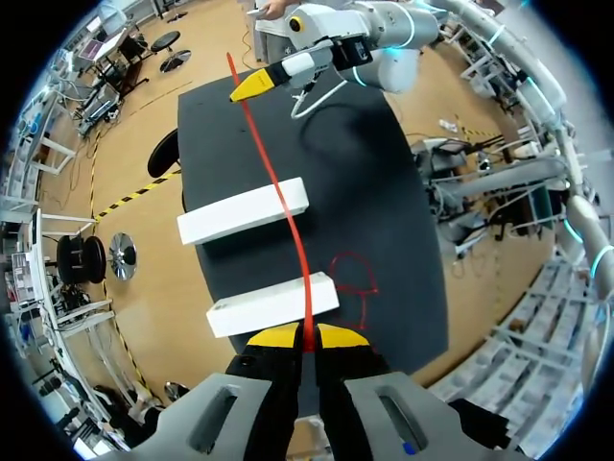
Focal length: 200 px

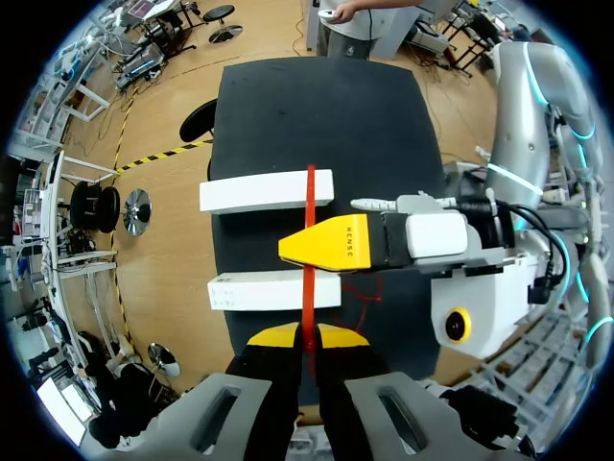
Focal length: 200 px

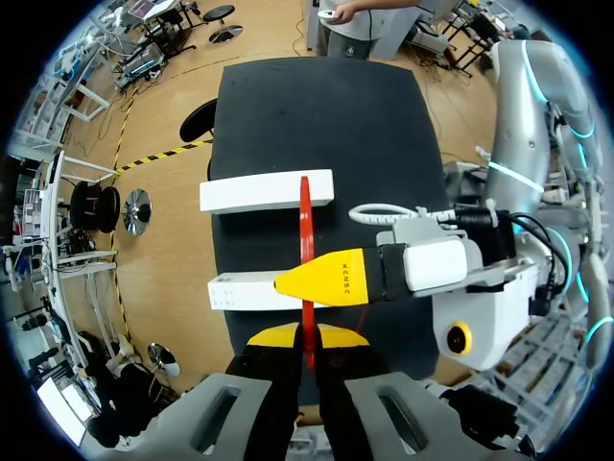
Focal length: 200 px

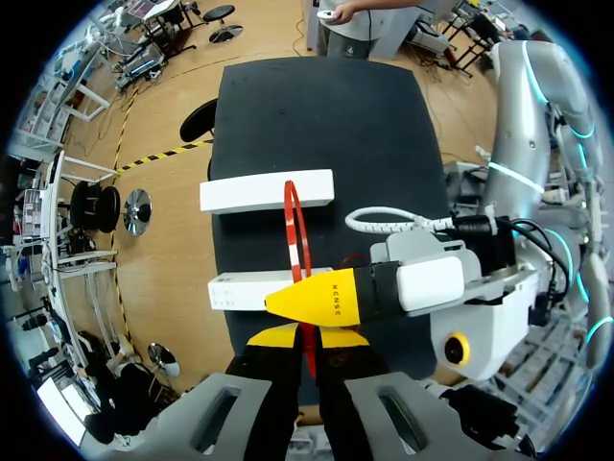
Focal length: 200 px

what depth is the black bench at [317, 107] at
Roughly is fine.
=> The depth is 0.49 meters.
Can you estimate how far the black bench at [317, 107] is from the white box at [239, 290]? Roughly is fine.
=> Approximately 0.52 meters.
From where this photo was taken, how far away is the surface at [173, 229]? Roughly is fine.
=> The depth is 1.21 meters.
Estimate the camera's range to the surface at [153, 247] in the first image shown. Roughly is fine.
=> 1.13 meters from the camera.
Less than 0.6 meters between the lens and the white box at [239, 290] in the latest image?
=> Yes.
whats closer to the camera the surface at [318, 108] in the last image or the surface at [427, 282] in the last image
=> The nearer one is the surface at [427, 282] in the last image.
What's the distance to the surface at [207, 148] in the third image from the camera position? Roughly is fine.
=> Its depth is about 1.21 meters.
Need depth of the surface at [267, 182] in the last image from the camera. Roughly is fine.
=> The camera is 0.38 meters from the surface at [267, 182] in the last image.
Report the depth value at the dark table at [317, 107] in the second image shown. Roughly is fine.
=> Around 0.49 meters.
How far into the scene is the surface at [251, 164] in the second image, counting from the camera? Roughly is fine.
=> 0.49 meters or so.
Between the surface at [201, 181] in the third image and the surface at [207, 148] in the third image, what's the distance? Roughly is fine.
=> It's about 0.25 meters.
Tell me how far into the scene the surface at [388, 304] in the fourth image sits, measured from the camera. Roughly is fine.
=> 0.08 meters from the camera.
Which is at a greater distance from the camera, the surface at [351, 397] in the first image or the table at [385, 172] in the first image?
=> I'd go with the table at [385, 172] in the first image.
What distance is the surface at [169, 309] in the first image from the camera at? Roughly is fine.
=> The camera is 1.14 meters from the surface at [169, 309] in the first image.
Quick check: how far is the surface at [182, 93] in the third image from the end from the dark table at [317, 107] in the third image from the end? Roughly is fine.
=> Roughly 1.59 meters.
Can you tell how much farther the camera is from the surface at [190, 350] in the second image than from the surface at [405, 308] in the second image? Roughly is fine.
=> Estimated 0.72 meters.
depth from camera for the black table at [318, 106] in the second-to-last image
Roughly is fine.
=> About 0.49 meters from the camera.
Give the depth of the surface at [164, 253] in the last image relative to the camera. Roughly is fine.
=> The depth is 1.21 meters.
